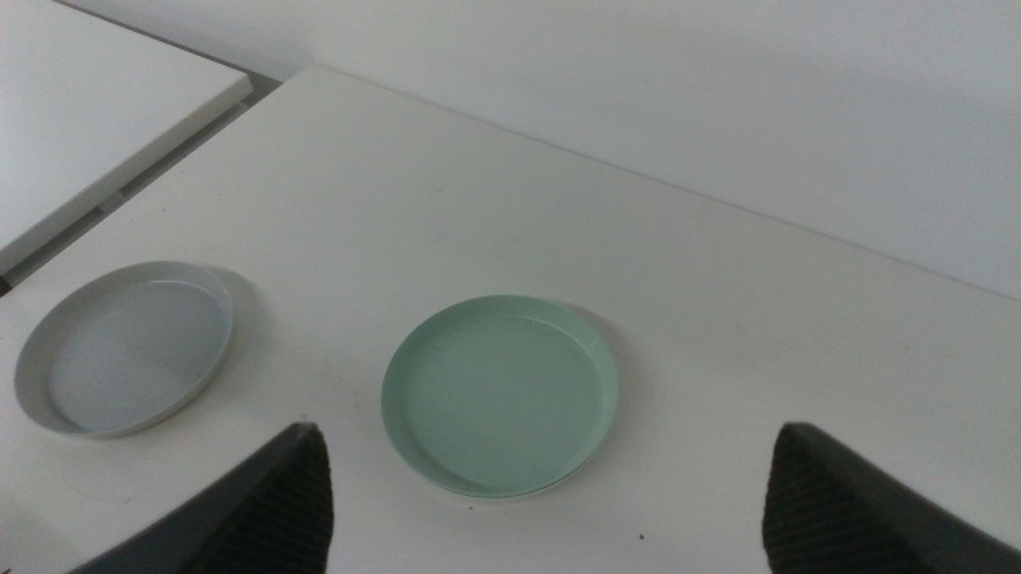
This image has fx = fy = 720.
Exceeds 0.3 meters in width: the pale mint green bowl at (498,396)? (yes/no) no
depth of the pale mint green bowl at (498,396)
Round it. I'd say 58 centimeters.
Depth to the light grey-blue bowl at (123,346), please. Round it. The camera is 64 centimeters from the light grey-blue bowl at (123,346).
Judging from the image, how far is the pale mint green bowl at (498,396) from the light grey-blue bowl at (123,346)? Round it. Best guess: 34 centimeters.
